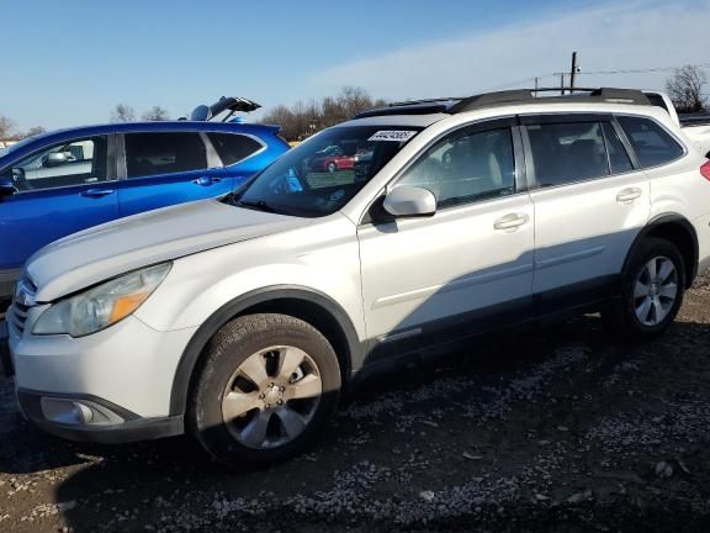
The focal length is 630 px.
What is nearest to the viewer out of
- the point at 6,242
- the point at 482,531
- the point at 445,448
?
the point at 482,531

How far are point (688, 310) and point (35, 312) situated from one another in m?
4.97

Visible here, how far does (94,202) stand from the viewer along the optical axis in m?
5.77

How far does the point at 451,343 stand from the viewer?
3676 millimetres

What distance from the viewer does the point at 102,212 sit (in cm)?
579

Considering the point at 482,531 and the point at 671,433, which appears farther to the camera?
the point at 671,433

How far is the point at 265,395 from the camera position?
3.07 m

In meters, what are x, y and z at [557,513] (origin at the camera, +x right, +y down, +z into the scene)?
(0.87, 1.06, 2.69)

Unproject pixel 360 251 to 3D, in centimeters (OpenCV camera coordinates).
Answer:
(3, -8, 328)

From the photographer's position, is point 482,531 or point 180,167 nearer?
point 482,531

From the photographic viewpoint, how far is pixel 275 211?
11.9 ft

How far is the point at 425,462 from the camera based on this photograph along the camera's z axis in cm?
317

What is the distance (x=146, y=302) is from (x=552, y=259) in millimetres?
2499

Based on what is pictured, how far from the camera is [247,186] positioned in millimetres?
4296

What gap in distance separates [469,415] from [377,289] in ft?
3.18

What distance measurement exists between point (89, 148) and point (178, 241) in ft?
11.2

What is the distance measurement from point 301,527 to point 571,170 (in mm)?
2833

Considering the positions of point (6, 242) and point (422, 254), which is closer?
point (422, 254)

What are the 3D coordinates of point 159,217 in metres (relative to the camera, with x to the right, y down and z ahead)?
(-1.17, -0.29, 3.79)

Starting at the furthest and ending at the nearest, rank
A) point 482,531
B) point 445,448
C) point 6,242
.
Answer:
point 6,242 → point 445,448 → point 482,531

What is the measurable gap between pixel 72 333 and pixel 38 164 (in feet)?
11.9

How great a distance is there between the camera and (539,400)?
3802mm

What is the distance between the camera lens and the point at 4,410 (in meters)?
3.96
